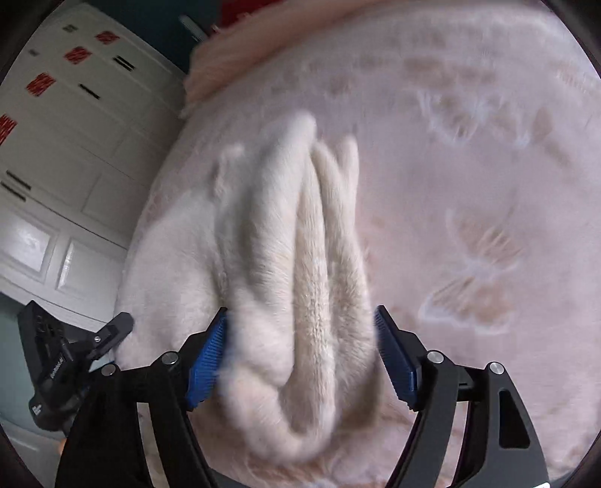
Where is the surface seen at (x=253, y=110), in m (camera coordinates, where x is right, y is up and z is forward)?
(-0.088, 0.257, 0.362)

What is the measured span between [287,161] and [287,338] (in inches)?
3.20

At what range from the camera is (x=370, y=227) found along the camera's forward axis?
13.7 cm

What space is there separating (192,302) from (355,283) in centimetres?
8.8

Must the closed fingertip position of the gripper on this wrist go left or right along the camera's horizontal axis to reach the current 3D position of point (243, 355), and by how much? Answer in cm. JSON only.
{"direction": "left", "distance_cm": 2.3}

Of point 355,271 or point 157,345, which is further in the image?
point 157,345

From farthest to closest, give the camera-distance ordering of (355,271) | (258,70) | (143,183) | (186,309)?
(143,183), (258,70), (186,309), (355,271)

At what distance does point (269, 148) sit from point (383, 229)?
83mm

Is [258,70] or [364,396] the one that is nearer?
[364,396]

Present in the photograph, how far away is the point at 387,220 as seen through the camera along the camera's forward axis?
0.437 feet

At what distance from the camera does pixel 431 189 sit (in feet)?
0.431

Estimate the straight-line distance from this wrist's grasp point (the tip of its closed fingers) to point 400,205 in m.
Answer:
0.090

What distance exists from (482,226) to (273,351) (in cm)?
12.7

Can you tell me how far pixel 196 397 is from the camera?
0.059 m

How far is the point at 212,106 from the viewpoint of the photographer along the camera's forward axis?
59.6cm

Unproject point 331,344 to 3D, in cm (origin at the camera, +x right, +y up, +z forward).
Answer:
(1.1, -3.4, 8.0)

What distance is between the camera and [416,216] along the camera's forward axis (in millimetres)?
129

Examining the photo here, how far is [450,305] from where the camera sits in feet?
0.330

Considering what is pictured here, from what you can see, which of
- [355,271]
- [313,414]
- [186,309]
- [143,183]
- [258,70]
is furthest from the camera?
[143,183]

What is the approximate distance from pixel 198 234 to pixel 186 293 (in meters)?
0.041

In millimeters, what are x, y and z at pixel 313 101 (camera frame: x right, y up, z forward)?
(16, 200, 263)

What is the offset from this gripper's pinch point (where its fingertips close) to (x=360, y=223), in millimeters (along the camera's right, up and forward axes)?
(35, 54, 12)

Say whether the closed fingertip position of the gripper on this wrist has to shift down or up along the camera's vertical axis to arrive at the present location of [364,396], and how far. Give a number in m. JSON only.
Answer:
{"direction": "down", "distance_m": 0.023}

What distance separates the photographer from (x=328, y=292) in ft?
0.284

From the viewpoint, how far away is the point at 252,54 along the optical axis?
58.0 centimetres

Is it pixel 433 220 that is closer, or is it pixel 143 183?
pixel 433 220

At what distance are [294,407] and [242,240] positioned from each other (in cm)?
7.6
